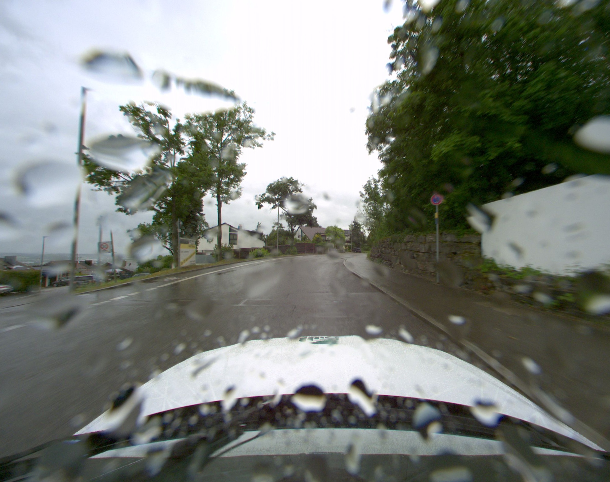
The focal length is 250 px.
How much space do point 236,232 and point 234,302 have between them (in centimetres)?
4426

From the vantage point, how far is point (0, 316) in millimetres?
5968

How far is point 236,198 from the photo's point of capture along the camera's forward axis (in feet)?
76.1

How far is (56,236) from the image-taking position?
1443cm

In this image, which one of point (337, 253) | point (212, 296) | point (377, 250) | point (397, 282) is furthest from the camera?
point (337, 253)

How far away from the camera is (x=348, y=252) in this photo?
61.5 meters

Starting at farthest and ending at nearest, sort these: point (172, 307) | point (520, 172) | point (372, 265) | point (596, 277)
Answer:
point (372, 265)
point (520, 172)
point (172, 307)
point (596, 277)

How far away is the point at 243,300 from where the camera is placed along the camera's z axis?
699 cm

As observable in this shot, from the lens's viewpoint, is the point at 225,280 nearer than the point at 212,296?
No

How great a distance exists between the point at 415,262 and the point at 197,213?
28266 millimetres

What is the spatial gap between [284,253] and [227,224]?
47.4ft

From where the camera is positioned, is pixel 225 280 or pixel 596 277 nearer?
pixel 596 277

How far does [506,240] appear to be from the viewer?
7.50 meters

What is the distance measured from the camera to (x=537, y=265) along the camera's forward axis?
254 inches

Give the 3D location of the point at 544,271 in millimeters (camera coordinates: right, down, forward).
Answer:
(5972, 767, 5917)

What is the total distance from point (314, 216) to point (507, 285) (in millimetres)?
37250

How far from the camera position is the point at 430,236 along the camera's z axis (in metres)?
10.6

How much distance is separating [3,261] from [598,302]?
226 ft

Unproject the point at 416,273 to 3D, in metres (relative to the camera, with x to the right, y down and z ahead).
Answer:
(5.14, 1.48, 11.15)

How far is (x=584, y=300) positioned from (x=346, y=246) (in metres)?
58.5

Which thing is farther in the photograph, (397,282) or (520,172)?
(520,172)

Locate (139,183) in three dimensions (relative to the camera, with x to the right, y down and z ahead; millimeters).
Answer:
(-10083, -3473, 15663)

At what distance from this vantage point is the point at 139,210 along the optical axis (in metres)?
16.6
